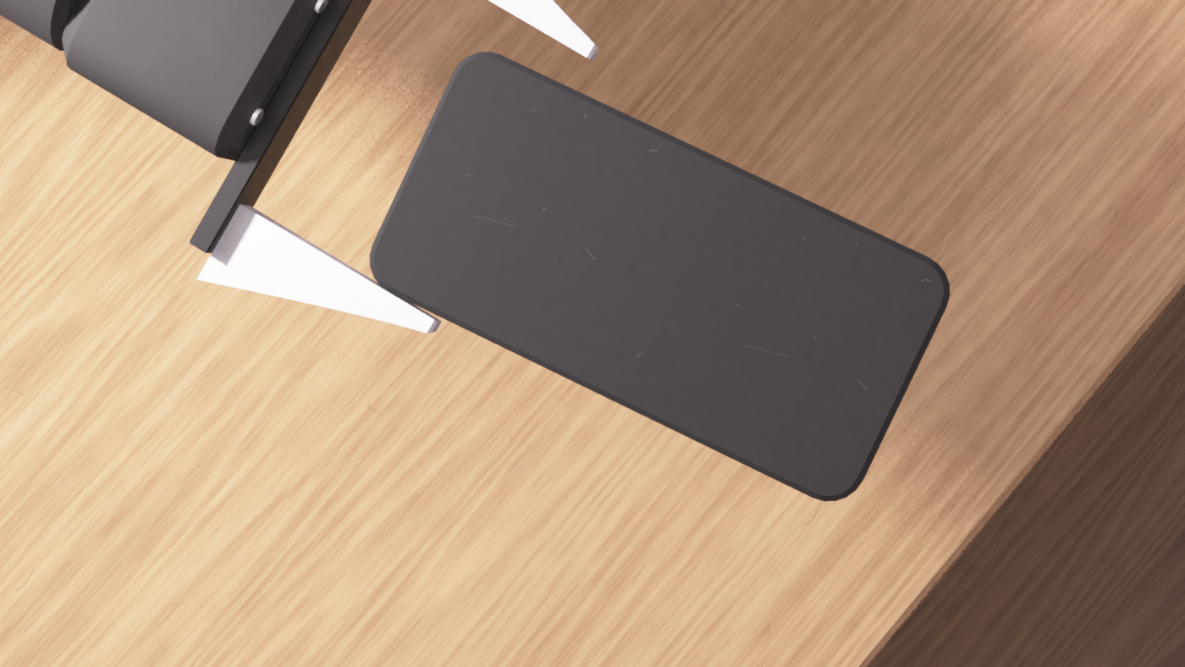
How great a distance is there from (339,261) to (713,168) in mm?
103

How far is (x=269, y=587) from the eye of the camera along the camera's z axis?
1.124 m

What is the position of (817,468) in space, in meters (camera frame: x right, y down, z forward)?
(0.058, 0.035, 0.809)

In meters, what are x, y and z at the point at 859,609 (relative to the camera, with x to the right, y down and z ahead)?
(0.096, 0.099, 1.120)

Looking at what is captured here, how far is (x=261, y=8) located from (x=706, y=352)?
14.6 cm

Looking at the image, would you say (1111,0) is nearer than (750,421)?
No

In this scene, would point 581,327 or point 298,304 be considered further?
point 298,304

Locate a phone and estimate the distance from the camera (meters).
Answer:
(659, 276), 0.814 meters

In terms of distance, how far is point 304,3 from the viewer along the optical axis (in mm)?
812

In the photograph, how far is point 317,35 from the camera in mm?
820

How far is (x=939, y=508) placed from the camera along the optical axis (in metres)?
1.128

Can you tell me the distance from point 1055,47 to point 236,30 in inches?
17.52

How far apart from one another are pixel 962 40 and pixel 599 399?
0.193 metres

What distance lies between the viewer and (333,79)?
1.167m

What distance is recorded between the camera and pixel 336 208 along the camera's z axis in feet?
3.791

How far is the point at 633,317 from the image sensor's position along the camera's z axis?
32.08 inches

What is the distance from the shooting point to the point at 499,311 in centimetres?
82.0
